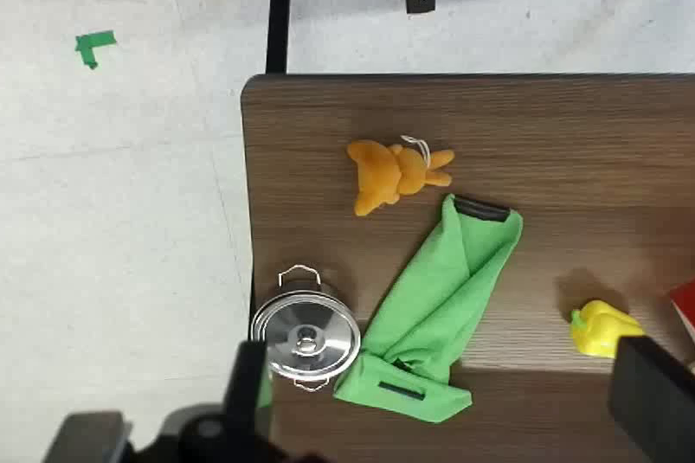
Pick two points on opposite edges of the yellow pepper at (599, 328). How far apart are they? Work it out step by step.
Physical span ≈ 5.1 cm
Endpoints: (576, 346), (621, 312)
Span in pixels = √((621 - 576)² + (346 - 312)²) = 56 px
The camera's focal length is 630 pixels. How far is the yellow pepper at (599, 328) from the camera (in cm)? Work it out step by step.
Depth = focal length · physical span / span in pixels = 630 · 5.1 / 56 = 57.4 cm
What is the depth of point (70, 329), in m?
1.521
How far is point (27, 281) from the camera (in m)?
1.448
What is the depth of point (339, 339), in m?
0.619
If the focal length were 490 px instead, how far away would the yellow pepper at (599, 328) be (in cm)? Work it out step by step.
Depth = focal length · physical span / span in pixels = 490 · 5.1 / 56 = 44.6 cm
